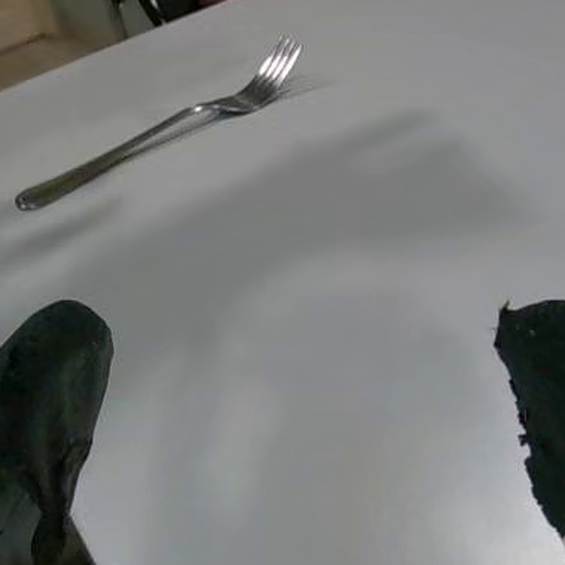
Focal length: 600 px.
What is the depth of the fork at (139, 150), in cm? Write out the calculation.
Real size ≈ 20.5 cm
Edge pixels: (45, 206), (298, 58)
Apparent size = √((298 - 45)² + (206 - 58)²) = 293 px
Depth = focal length × real size / apparent size = 600 × 20.5 / 293 = 42.0 cm
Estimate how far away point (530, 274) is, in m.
0.268
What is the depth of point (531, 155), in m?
0.328
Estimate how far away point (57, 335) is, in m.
0.082
